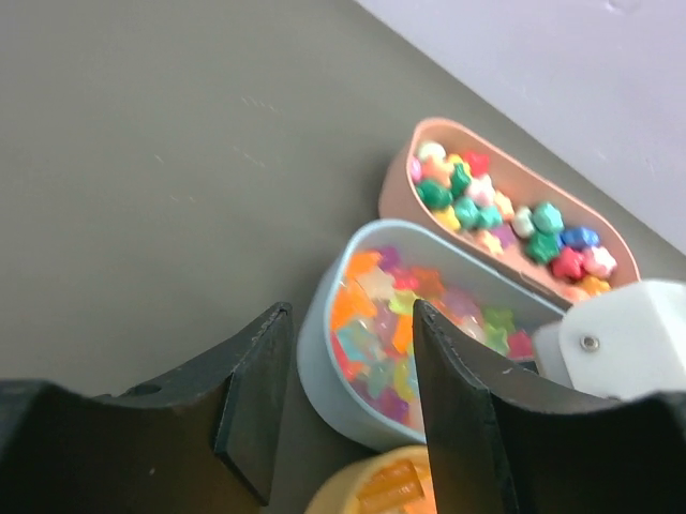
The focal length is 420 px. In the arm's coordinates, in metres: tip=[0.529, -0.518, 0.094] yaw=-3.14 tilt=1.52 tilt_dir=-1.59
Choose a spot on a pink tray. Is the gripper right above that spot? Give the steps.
Pink tray: pixel (527, 190)
Spot straight below the gripper: (332, 333)
Gap right in the image ≈ 0.149 m
Gap up in the image ≈ 0.148 m
Image right, in the arm's axes = (cos(yaw), sin(yaw)) = (cos(-3.14), sin(-3.14)) = (-1.000, -0.002)
Image up, in the arm's axes = (-sin(yaw), cos(yaw)) = (0.002, -1.000)
Move = gap right × image right + gap up × image up = 0.149 × (-1.000, -0.002) + 0.148 × (0.002, -1.000) = (-0.149, -0.148) m
Goal = tip + move = (0.529, -0.518) + (-0.149, -0.148) = (0.380, -0.666) m
Distance to move = √((-0.149)² + (-0.148)²) = 0.210 m
Lined up (within 0.02 m)? 0.210 ≥ 0.02, so no
